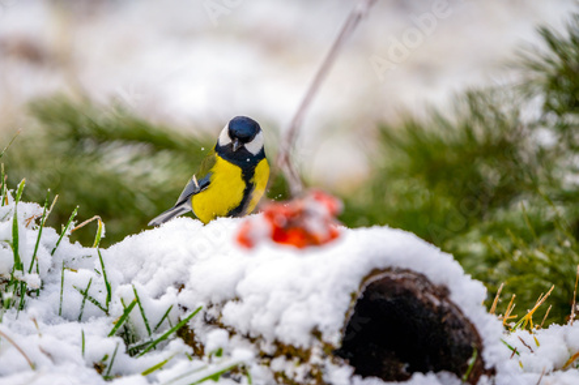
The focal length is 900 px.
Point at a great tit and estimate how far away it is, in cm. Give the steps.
Pixel: (226, 176)
Edge pixels: (157, 225), (262, 132)
Span in pixels = sqrt((262 - 157)**2 + (225 - 132)**2) = 140 px
True span ~ 11.5 cm
Depth = focal length * true span / span in pixels = 900 * 11.5 / 140 = 73.9 cm
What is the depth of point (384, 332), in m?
0.51
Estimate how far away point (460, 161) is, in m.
0.93
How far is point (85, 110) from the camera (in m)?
0.96
